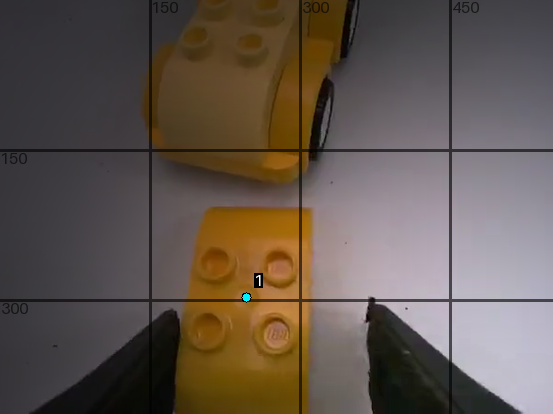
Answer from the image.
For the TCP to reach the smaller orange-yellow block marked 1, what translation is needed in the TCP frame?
0.007 m to the left / 0.010 m up / 0.001 m back
